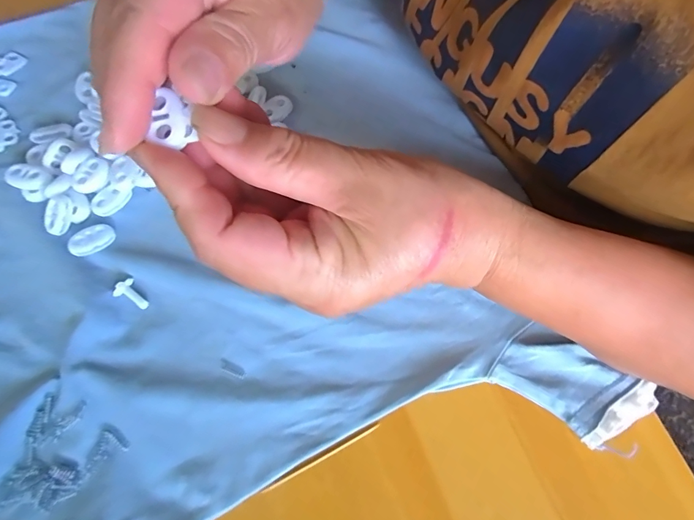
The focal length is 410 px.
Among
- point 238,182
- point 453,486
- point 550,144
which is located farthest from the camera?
point 453,486

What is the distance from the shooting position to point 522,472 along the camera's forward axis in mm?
204

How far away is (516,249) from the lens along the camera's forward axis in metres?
0.157

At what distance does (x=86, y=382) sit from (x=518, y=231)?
217 millimetres

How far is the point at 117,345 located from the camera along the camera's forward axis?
8.96 inches

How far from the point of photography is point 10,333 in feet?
0.767

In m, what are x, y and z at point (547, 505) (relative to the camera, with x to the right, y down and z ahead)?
(0.097, 0.117, 0.198)

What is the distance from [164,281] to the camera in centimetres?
23.5

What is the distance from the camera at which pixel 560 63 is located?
0.154 m

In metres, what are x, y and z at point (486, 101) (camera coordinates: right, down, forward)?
(0.074, -0.085, 0.202)

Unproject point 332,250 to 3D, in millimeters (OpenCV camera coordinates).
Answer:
(-4, -4, 134)

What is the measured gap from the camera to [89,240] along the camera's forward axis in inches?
9.36

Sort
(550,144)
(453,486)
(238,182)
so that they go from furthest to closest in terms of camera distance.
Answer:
(453,486) > (550,144) > (238,182)

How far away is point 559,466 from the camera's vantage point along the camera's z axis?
203mm

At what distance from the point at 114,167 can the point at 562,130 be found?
24.2 centimetres

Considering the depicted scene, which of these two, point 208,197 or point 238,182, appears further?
point 238,182

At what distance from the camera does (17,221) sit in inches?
9.91

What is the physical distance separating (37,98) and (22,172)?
0.215 ft

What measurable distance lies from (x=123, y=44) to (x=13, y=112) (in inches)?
8.14

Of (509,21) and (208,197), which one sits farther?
(509,21)

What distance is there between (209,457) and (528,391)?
160 millimetres

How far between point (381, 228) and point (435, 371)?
0.106m
